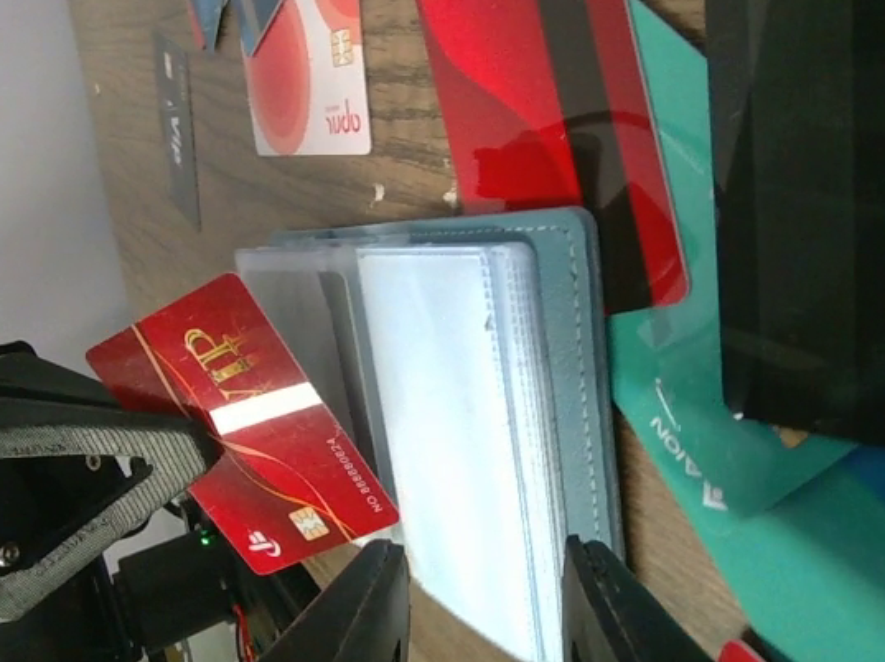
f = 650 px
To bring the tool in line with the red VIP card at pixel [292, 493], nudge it left.
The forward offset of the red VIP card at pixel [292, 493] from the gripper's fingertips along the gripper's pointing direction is 8.0 centimeters.
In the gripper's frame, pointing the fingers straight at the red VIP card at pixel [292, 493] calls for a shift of 5.6 centimeters left and 4.7 centimeters down.
